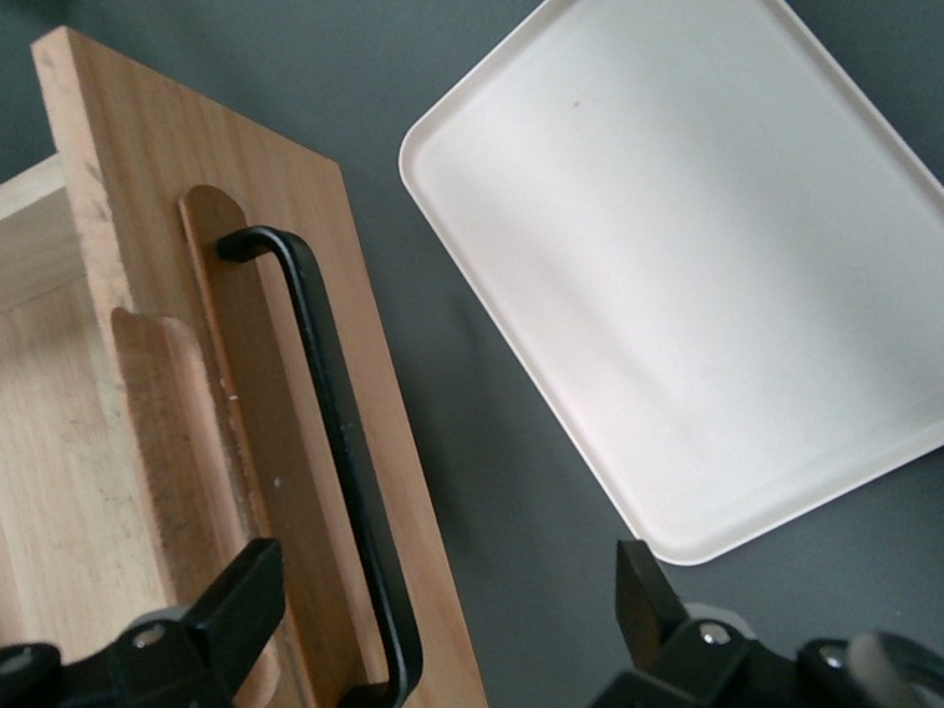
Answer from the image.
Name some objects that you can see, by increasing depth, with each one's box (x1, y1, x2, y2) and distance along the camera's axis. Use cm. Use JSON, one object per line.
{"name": "wooden drawer box", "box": [0, 30, 485, 707], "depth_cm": 15.7}
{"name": "white plastic tray", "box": [401, 0, 944, 565], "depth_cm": 38.1}

